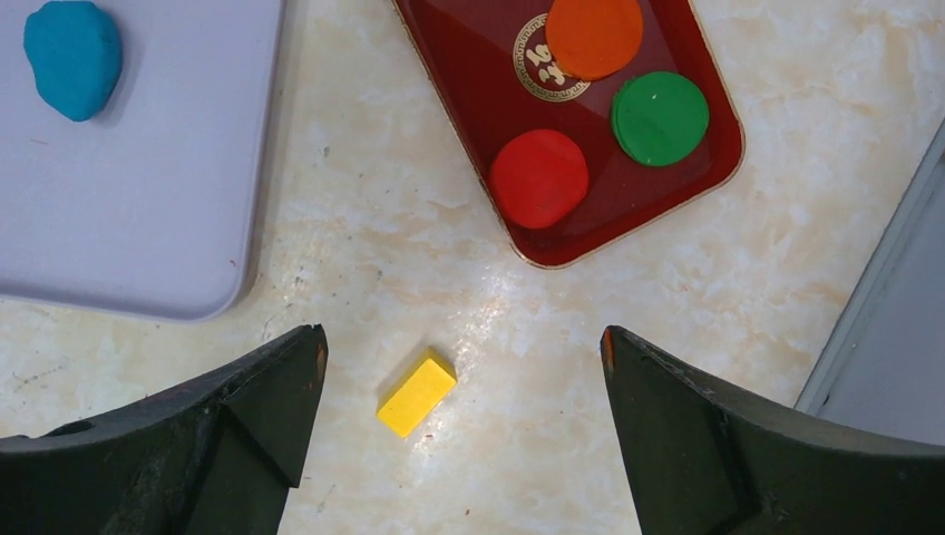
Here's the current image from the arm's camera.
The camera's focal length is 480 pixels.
Q1. Is the green disc at 661,106 to the right of the red tray at 506,95 or to the left of it, in the image?
A1. right

Q2. Does the green disc at 661,106 come in wider than 150 mm?
A2. No

Q3. Looking at the gripper camera image, is the red disc at 539,166 wider than 27 mm?
A3. Yes

Q4. How do I get the green disc at 661,106 to the location of the red disc at 539,166? Answer in camera directions: left/right, up/down, forward/back. (Unit: mm) Positive means left and up and forward.
A4. (80, -40, -5)

